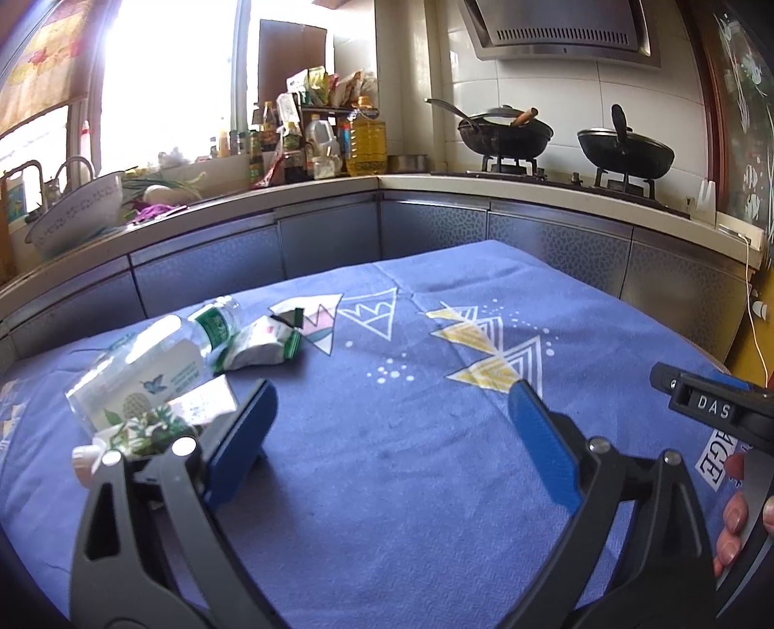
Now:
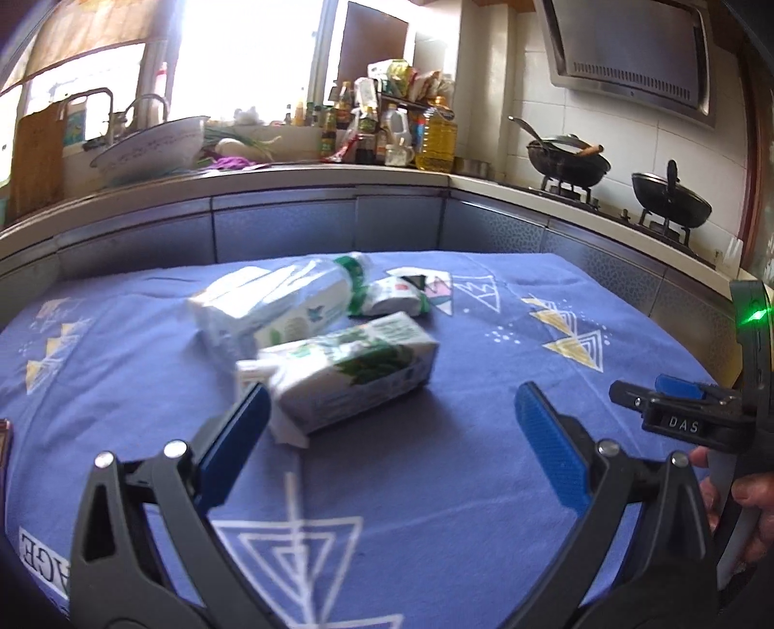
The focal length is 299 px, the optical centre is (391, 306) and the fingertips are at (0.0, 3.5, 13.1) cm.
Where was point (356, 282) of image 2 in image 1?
[218, 334]
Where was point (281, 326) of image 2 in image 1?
[118, 405]
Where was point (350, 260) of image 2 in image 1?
[210, 310]
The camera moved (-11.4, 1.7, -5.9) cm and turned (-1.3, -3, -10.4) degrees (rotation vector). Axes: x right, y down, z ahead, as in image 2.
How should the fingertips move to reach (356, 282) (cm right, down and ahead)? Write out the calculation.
In image 1: (218, 334)
Lens distortion: too large to triangulate
Estimated depth ≈ 29.9 cm
Right of the camera = (x − centre x) × depth / focal length = (356 − 391) × 29.9 / 299 = -3.5 cm
Down from the camera = (y − centre y) × depth / focal length = (282 − 306) × 29.9 / 299 = -2.4 cm
From the fingertips = (right, down, depth) − fingertips = (-3.5, -2.4, 29.9) − (0.0, 3.5, 13.1) = (-3.5, -5.9, 16.8) cm
Between the fingers? no
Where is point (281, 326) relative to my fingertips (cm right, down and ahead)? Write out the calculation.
In image 1: (118, 405)
Lens distortion: too large to triangulate
Estimated depth ≈ 21.1 cm
Right of the camera ≈ -8.1 cm
Down from the camera ≈ 1.5 cm
From the fingertips = (right, down, depth) − fingertips = (-8.1, 1.5, 21.1) − (0.0, 3.5, 13.1) = (-8.1, -2.0, 8.0) cm
Between the fingers? no
